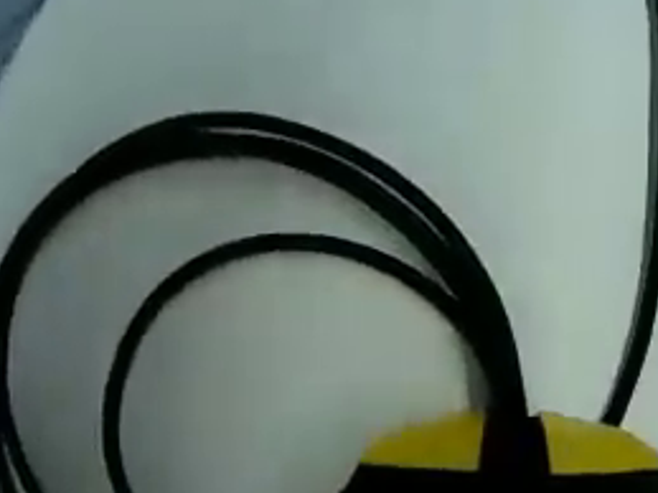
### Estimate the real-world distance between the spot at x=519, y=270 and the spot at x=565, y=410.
It's about 0.040 m.

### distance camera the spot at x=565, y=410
Depth: 0.126 m.

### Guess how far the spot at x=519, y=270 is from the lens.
About 0.136 m.

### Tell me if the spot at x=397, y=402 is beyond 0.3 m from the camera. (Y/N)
N

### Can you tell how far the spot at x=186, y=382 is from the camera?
0.136 m, roughly.

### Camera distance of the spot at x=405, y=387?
Approximately 0.131 m.

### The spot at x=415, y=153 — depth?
I'd estimate 0.147 m.

